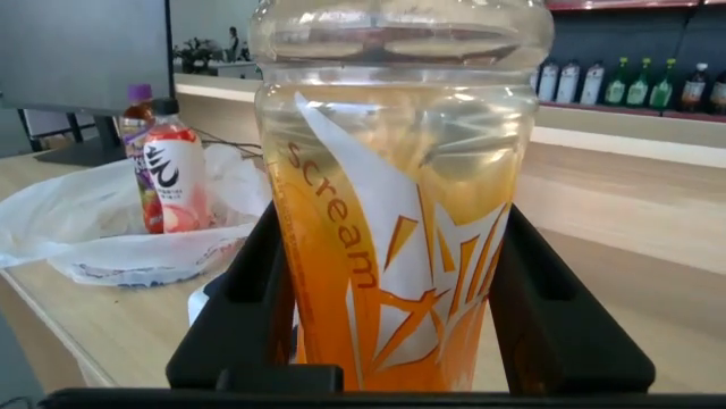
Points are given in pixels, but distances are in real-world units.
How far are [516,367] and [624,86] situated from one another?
1.964 metres

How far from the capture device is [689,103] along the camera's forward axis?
148.5 centimetres

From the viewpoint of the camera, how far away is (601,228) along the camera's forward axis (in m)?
0.504

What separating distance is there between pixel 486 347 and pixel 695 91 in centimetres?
172.8

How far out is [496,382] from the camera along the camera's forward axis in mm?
319

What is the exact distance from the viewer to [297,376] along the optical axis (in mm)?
63

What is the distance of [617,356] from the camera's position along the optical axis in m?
0.066

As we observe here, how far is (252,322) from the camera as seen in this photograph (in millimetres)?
76

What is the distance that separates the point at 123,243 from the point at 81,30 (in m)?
0.707

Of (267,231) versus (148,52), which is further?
(148,52)

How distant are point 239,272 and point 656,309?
47.5 cm

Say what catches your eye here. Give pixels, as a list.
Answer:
- bottle (390,227)

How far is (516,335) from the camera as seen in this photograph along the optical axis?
0.083 meters

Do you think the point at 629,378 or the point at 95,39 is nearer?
the point at 629,378

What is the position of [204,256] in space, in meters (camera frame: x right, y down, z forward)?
(-0.193, 0.066, 0.464)

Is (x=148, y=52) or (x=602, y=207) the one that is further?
(x=148, y=52)

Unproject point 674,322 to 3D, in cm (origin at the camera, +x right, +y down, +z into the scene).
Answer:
(32.3, 12.2, 37.9)

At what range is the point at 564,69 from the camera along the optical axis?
1735 millimetres
